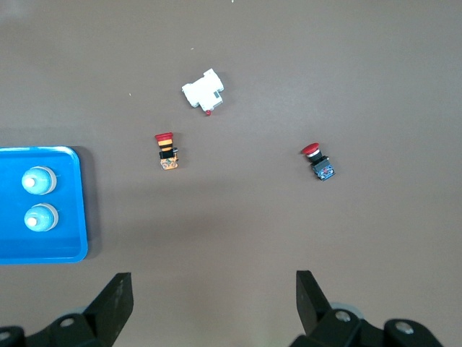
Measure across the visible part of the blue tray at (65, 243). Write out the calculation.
Real span ~ 26.3 cm
Opposite edges: (44, 147), (44, 262)
Apparent span = 262 - 147 = 115 px
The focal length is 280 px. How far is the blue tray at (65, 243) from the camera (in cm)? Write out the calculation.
Depth = focal length * real span / apparent span = 280 * 26.3 / 115 = 64.0 cm
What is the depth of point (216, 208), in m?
0.639
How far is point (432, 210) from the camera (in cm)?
63.0
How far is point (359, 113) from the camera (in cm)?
60.5
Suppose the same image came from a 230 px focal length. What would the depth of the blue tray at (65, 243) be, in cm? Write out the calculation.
Depth = focal length * real span / apparent span = 230 * 26.3 / 115 = 52.6 cm
